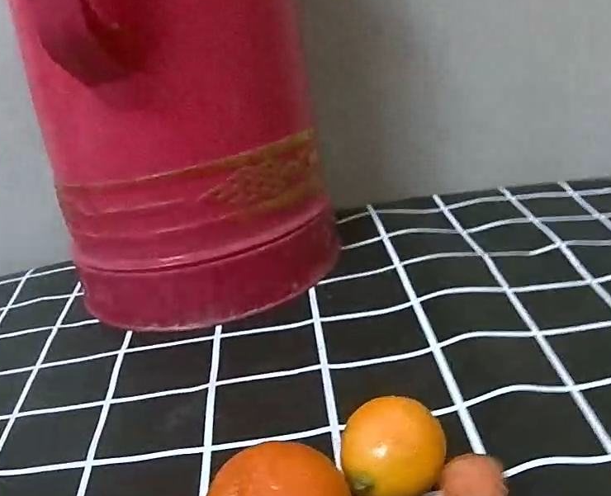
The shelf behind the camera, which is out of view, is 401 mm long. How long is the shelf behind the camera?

The shelf behind the camera is 401 mm long.

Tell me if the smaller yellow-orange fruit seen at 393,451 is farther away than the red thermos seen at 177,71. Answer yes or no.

No.

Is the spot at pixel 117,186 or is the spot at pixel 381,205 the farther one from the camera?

The spot at pixel 381,205.

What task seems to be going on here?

It may be a tabletop pick-and-place task, but no object is being held in view, so the exact task isn't clear.

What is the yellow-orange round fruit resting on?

the black surface with white grid lines

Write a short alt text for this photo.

A pinkish-red container with a handle stands on a black and white checked surface near some orange items.

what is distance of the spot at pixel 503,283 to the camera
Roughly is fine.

28 cm.

